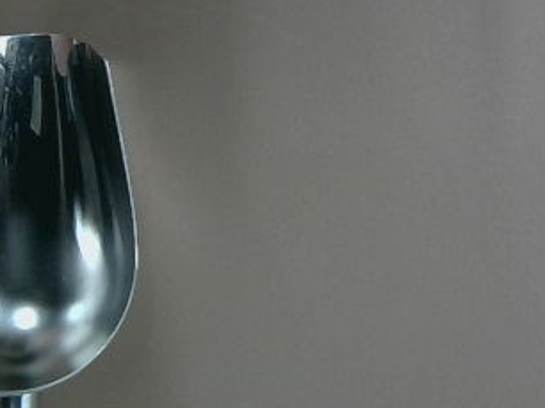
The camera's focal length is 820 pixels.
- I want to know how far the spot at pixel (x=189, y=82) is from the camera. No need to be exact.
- 37 cm.
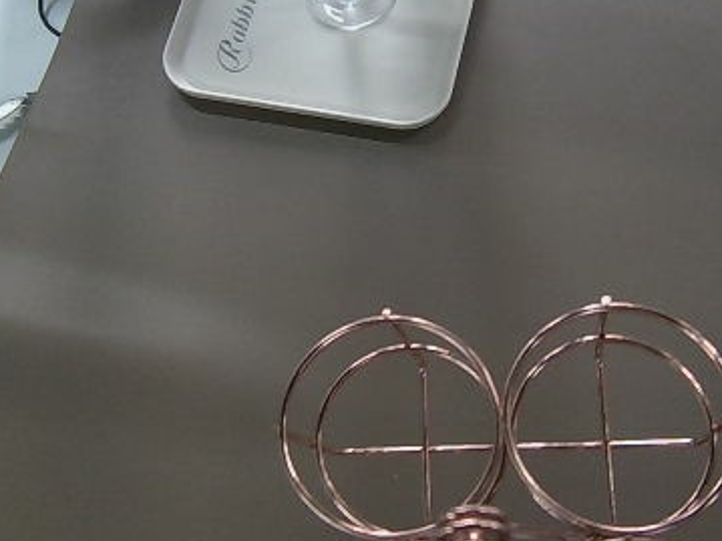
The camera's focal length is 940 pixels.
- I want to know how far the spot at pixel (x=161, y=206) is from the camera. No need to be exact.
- 68 cm.
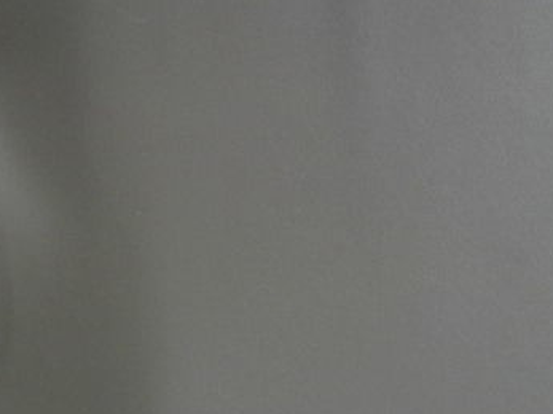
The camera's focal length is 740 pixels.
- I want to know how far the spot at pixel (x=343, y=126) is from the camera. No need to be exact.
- 32 cm.
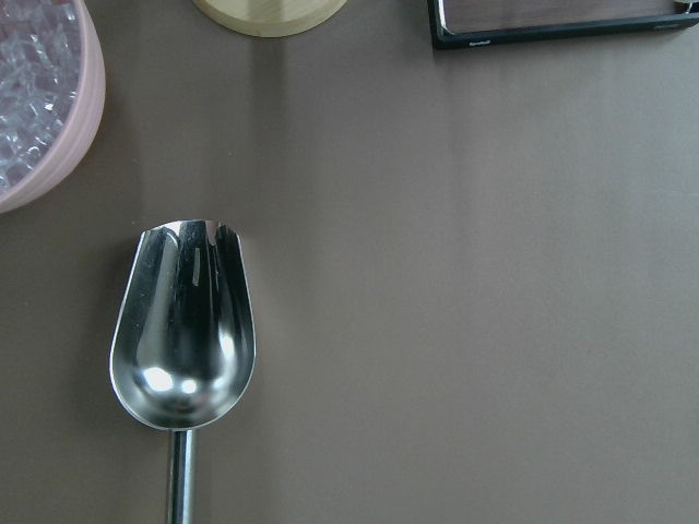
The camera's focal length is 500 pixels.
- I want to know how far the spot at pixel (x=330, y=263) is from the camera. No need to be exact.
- 39 cm.
